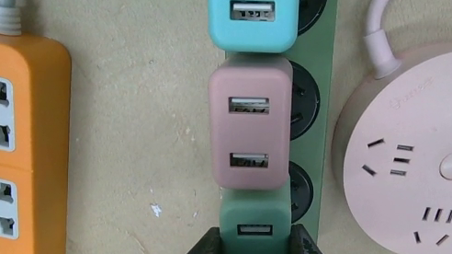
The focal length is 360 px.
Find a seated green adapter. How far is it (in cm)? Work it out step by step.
Pixel: (256, 217)
Edges: (220, 235), (288, 235)
Span in pixels = 288 - 220 = 68 px
Physical span ≈ 2.4 cm
Distance = focal length * physical span / span in pixels = 360 * 2.4 / 68 = 12.7 cm
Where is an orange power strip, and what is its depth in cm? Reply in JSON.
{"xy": [26, 70], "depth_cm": 14.8}
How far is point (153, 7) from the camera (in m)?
0.17
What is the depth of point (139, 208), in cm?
21.0
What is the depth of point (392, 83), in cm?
15.4
